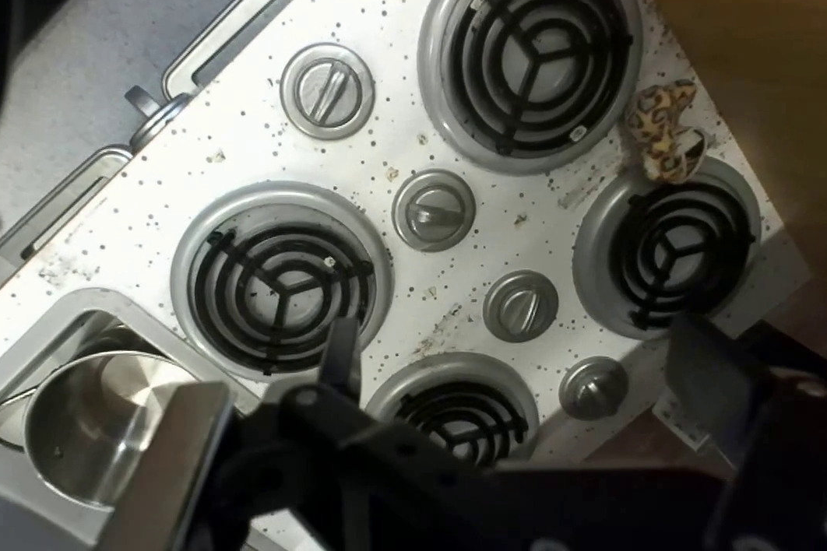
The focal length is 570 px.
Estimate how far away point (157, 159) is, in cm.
31.6
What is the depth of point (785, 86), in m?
0.298
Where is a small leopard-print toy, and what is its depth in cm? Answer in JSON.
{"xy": [657, 106], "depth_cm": 32.4}
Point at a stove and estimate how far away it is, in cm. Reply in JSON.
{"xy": [529, 59], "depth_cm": 32.9}
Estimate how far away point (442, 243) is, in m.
0.362
